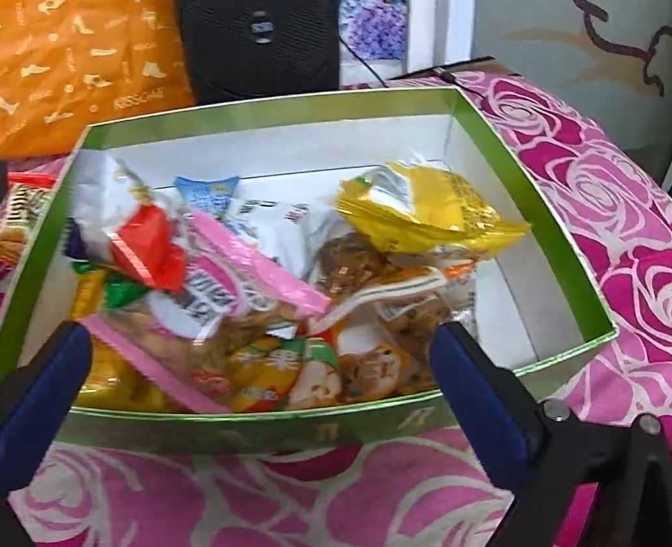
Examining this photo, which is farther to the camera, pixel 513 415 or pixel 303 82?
pixel 303 82

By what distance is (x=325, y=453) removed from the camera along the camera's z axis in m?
0.176

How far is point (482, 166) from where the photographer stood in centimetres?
25.5

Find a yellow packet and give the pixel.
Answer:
[433,210]

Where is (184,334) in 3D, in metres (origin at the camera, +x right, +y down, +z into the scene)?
(-0.057, 0.024, 0.145)

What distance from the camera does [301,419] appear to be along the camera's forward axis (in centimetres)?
13.1

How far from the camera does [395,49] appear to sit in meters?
0.429

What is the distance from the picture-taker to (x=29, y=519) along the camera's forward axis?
5.17 inches

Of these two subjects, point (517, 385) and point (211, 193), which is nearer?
point (517, 385)

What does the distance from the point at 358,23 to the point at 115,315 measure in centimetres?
40.3

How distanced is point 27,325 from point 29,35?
0.269 meters

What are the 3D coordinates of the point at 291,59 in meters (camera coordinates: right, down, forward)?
(-0.028, -0.156, 0.265)

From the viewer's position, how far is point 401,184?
0.182 meters

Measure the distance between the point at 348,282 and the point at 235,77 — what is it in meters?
0.179

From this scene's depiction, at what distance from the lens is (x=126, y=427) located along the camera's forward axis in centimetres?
13.0

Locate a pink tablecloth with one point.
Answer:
(669, 309)

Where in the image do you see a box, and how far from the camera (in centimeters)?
(537, 217), 20.1 centimeters

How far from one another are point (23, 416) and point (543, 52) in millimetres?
660

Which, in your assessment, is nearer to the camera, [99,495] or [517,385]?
[517,385]

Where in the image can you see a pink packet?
(249, 270)

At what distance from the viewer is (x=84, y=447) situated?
165 mm
